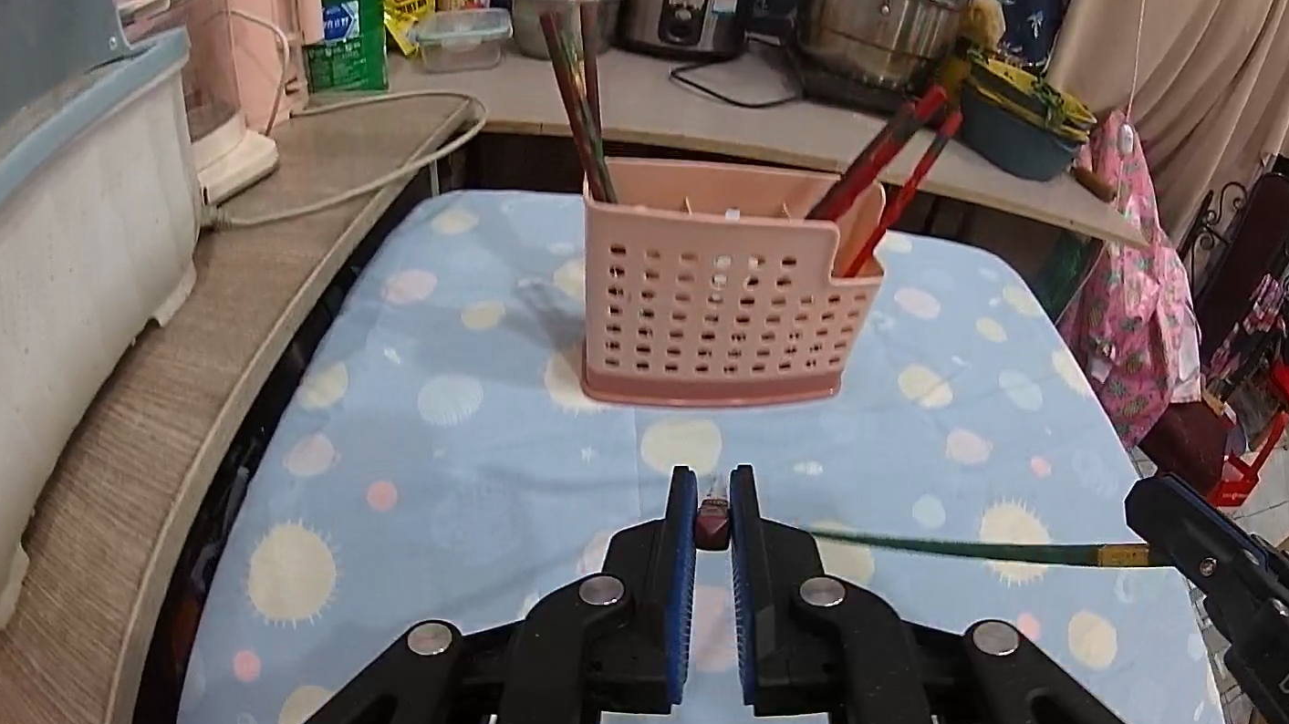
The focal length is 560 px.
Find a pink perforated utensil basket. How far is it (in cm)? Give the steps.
Pixel: (712, 297)
Edge pixels: (585, 281), (879, 285)
Apparent span = √((879 − 585)² + (285 − 281)²) = 294 px
True span ≈ 17.8 cm
Distance = focal length × true span ÷ apparent span = 560 × 17.8 ÷ 294 = 33.9 cm
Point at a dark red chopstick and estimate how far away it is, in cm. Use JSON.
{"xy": [916, 116], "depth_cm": 26.2}
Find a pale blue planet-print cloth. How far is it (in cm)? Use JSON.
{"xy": [439, 470], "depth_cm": 30.6}
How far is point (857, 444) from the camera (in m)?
0.372
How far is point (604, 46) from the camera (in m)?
0.840
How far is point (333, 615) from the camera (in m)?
0.223
